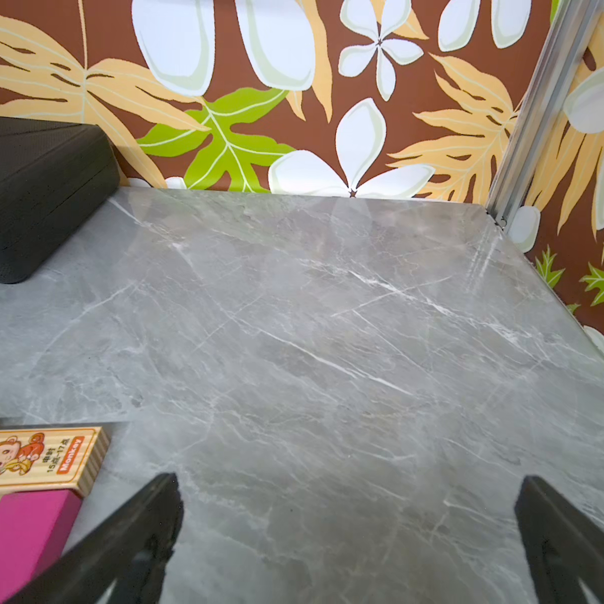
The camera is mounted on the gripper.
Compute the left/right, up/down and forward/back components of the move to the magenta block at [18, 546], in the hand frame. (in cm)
Estimate: 14.3 cm to the left, 6.5 cm down and 2.2 cm forward.
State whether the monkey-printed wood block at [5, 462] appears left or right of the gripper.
Left, I think.
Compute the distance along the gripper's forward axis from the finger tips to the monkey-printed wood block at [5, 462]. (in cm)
Approx. 5.3 cm.
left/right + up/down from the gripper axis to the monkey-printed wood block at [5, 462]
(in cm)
Aligning the claw with the monkey-printed wood block at [5, 462] in the gripper's frame takes 17.1 cm to the left and 5.3 cm down.
